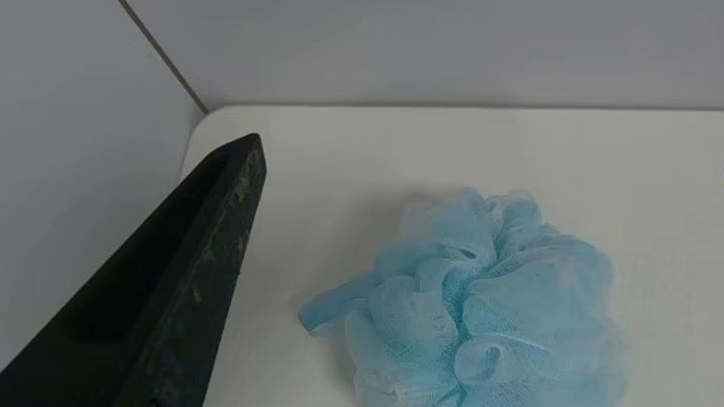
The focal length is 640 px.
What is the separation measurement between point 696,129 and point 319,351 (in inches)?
11.26

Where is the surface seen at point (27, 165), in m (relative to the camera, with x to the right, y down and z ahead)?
(-0.158, -0.019, 0.321)

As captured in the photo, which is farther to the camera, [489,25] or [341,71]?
[341,71]

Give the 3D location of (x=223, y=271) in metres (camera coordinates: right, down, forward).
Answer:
(-0.021, 0.010, 0.103)

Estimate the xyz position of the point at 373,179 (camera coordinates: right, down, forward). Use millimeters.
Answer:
(9, -17, 433)

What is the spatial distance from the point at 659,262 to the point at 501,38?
0.168 m

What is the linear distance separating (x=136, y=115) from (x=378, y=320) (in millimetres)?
211

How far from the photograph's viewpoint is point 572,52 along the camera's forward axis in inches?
14.75

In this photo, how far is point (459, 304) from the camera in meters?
0.286

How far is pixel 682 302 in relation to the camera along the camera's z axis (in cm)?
36.0

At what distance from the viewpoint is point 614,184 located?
15.68 inches

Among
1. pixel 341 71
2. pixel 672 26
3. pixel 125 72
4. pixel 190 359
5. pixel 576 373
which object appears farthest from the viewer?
pixel 341 71

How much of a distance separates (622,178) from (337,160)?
192mm

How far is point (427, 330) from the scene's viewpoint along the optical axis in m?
0.280

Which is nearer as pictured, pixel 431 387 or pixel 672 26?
pixel 431 387

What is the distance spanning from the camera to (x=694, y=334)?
13.85 inches

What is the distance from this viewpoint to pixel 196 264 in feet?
0.299

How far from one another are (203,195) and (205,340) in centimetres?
2.4

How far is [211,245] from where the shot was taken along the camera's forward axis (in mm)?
97

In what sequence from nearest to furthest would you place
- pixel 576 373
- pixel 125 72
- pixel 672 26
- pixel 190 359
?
pixel 190 359
pixel 576 373
pixel 672 26
pixel 125 72

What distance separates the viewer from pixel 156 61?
429mm

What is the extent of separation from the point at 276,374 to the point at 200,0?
224 mm
